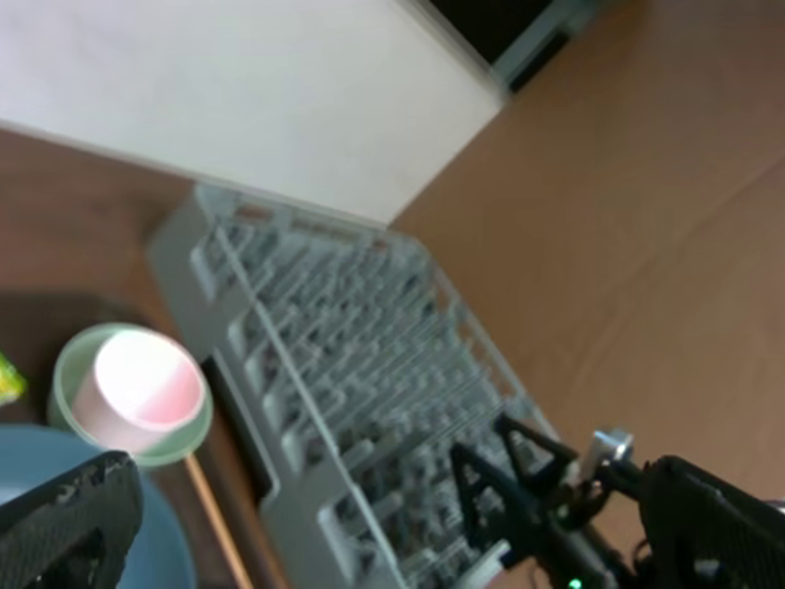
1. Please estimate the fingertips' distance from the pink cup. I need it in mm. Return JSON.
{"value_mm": 317}
